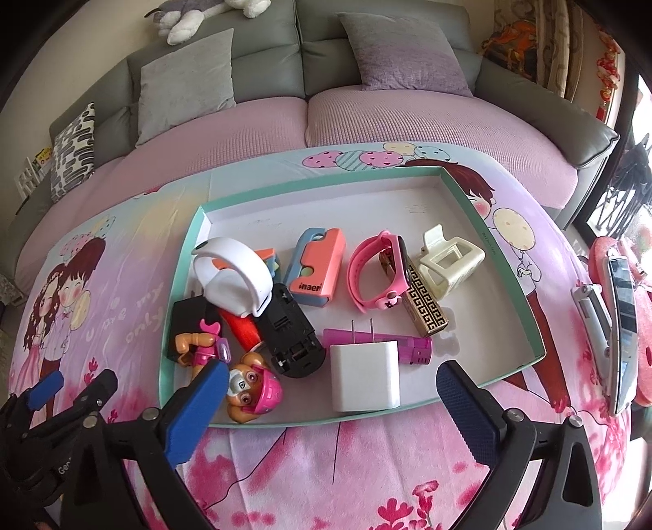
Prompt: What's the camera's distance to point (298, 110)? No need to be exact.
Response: 61 centimeters

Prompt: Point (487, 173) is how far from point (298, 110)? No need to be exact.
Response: 58 centimeters

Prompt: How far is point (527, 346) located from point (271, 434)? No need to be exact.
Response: 21 centimeters

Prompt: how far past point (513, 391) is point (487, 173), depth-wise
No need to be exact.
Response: 15 centimeters

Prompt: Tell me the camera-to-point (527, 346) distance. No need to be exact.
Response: 15 centimeters

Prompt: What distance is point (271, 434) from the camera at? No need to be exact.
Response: 15 centimeters

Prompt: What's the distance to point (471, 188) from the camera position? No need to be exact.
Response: 27 centimeters

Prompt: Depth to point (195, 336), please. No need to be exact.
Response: 15 centimeters

